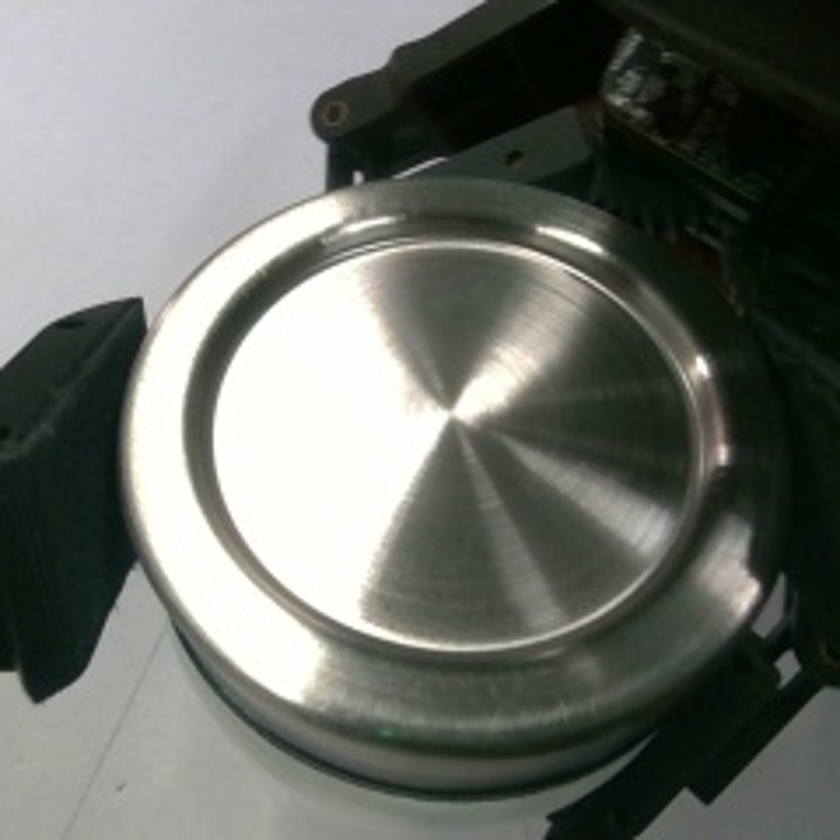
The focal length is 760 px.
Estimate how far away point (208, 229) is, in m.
0.305
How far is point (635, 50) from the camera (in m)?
0.124
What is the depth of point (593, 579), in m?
0.078
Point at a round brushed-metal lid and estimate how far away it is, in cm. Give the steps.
Position in the image: (456, 477)
Edges: (127, 486), (778, 486)
Apparent span = 778 − 127 = 651 px
Real span ≈ 7.2 cm
Depth = focal length × real span ÷ apparent span = 760 × 7.2 ÷ 651 = 8.4 cm
